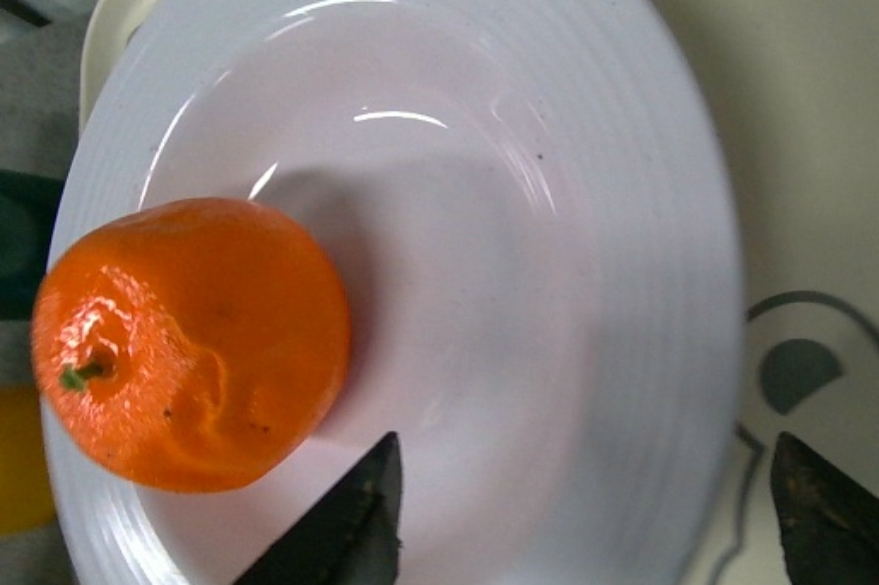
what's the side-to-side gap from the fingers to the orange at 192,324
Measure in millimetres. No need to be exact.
79 mm to the left

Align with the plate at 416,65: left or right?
left

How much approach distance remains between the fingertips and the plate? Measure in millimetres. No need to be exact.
approx. 114 mm

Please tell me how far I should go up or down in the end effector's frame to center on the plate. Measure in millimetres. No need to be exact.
32 mm up

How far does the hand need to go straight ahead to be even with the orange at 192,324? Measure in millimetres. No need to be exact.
approx. 50 mm

